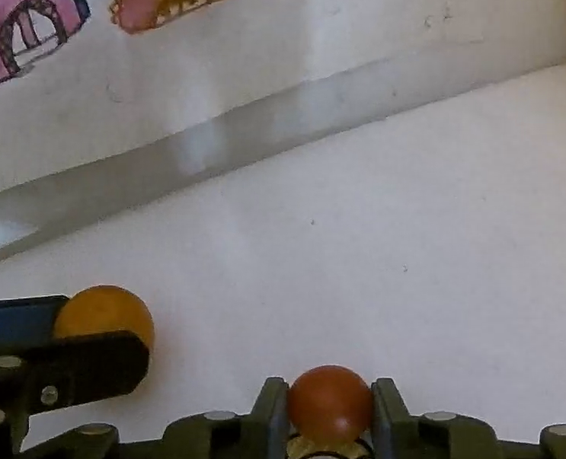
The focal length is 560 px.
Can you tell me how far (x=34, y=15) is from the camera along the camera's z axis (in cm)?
16.6

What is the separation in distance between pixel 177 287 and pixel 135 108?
0.07 meters

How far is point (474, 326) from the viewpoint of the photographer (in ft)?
0.62

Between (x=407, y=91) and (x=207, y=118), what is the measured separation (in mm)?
112

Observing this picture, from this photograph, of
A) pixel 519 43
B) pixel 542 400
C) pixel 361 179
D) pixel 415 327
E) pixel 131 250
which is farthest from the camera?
pixel 519 43

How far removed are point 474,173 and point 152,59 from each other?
14.8 centimetres

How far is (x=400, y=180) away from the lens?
0.25m

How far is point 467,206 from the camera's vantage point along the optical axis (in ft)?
0.77

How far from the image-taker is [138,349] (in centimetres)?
15.8

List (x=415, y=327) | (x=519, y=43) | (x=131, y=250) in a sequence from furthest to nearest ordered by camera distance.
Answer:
(x=519, y=43)
(x=131, y=250)
(x=415, y=327)

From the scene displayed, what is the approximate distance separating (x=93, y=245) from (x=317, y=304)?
97 mm

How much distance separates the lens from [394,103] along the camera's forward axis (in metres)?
0.28

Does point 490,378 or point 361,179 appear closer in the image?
point 490,378

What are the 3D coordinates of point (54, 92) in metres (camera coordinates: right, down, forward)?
(-0.080, -0.048, 0.185)

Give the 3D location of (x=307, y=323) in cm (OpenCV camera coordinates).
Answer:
(0.8, 3.3, 19.6)

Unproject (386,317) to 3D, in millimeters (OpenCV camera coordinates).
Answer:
(36, 31, 196)

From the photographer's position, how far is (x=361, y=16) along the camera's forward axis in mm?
232

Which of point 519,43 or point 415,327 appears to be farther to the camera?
point 519,43

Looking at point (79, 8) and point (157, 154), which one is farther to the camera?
point (157, 154)

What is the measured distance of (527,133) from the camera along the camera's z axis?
26.8cm

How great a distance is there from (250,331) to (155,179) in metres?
0.09

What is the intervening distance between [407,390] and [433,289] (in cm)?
4.4

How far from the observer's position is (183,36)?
195mm
